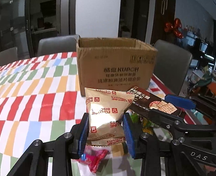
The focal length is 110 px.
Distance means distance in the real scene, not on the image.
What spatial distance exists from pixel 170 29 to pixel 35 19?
4.150m

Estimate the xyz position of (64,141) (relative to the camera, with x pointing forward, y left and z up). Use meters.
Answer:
(0.067, 0.032, -0.040)

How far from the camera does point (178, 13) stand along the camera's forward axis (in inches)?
70.98

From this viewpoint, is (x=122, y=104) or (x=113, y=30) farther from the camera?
(x=113, y=30)

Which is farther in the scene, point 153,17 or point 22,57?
point 153,17

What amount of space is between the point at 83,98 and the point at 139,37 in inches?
126.38

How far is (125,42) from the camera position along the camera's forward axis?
0.382m

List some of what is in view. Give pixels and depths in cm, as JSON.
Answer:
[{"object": "open cardboard box", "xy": [116, 64], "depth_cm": 27.4}, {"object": "cracker pack", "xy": [155, 105], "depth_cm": 15.5}, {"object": "checked cloth", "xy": [22, 102], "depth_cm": 26.8}, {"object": "red wrapper", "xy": [97, 159], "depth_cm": 15.7}]

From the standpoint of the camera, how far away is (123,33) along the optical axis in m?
3.216

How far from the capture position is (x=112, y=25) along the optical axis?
127.8 cm

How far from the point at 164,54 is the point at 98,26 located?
3.165ft

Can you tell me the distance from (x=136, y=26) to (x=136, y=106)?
354.1cm

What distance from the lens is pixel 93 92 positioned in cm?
12.8

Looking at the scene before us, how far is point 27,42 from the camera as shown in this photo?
1.156 m

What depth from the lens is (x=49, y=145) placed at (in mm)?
66

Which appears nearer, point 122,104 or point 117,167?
point 122,104

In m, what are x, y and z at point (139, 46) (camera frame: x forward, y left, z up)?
(0.374, -0.121, 0.159)

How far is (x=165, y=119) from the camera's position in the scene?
0.115m
